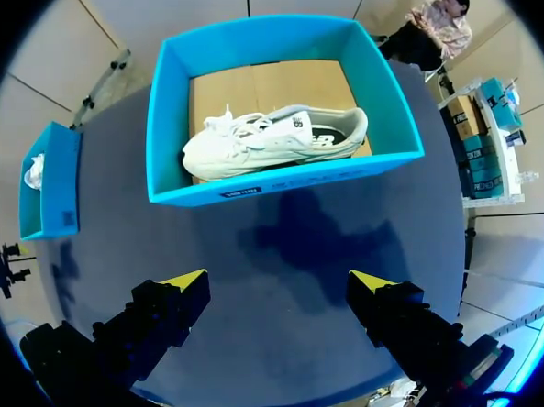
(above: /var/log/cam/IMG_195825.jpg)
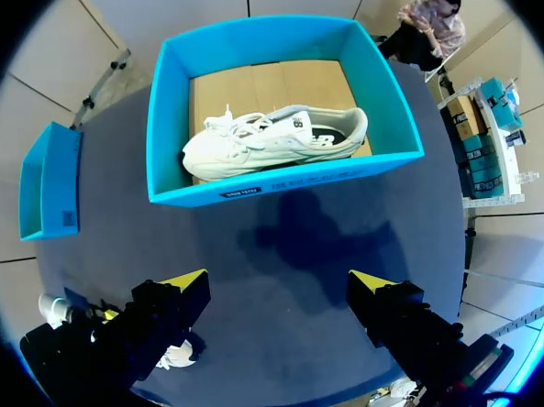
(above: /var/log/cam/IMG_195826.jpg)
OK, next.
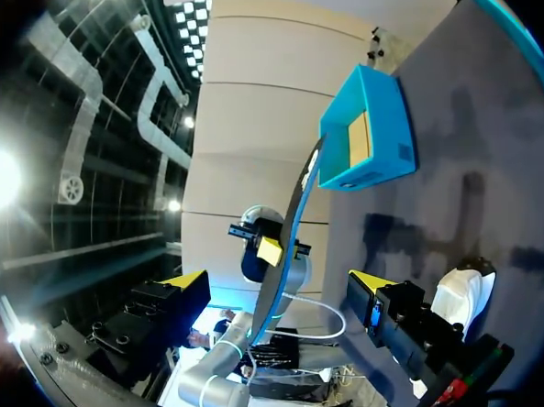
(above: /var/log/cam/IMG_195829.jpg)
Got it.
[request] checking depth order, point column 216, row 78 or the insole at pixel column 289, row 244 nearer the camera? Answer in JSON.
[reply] {"estimate": "insole at pixel column 289, row 244"}
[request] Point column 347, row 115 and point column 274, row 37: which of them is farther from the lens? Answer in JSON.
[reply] {"estimate": "point column 274, row 37"}
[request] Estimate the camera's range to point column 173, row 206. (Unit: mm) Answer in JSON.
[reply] {"estimate_mm": 5357}
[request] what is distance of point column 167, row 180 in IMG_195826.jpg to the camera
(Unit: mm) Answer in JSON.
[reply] {"estimate_mm": 240}
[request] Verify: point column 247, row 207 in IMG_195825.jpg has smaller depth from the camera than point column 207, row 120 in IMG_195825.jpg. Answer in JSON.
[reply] {"estimate": false}
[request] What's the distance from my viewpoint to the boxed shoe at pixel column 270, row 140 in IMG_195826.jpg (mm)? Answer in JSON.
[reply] {"estimate_mm": 234}
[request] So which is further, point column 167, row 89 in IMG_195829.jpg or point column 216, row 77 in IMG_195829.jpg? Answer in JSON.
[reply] {"estimate": "point column 167, row 89 in IMG_195829.jpg"}
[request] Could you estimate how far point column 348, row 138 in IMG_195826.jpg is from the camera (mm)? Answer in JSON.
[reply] {"estimate_mm": 239}
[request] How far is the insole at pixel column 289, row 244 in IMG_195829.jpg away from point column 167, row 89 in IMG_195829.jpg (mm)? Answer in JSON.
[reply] {"estimate_mm": 5776}
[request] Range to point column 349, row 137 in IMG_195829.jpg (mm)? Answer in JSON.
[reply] {"estimate_mm": 746}
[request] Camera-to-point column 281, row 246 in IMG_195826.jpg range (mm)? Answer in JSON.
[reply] {"estimate_mm": 335}
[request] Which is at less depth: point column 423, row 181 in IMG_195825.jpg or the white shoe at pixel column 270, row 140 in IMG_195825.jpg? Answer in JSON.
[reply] {"estimate": "white shoe at pixel column 270, row 140 in IMG_195825.jpg"}
